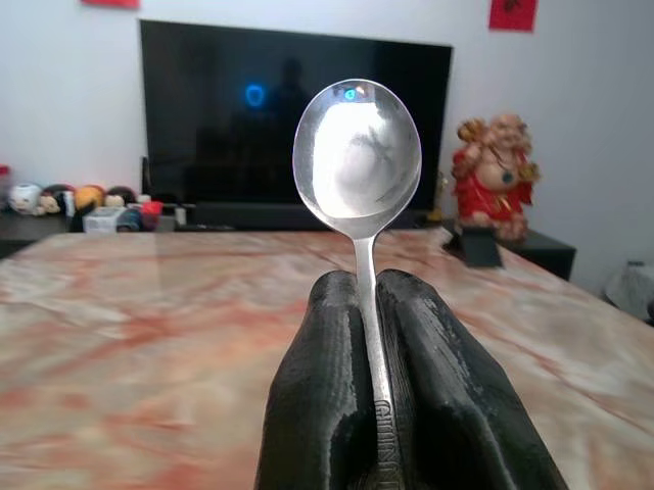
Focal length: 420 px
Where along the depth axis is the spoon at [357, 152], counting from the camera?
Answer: 13.1 cm.
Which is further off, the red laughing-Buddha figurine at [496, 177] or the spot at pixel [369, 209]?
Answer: The red laughing-Buddha figurine at [496, 177].
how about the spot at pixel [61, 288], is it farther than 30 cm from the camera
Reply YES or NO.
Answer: YES.
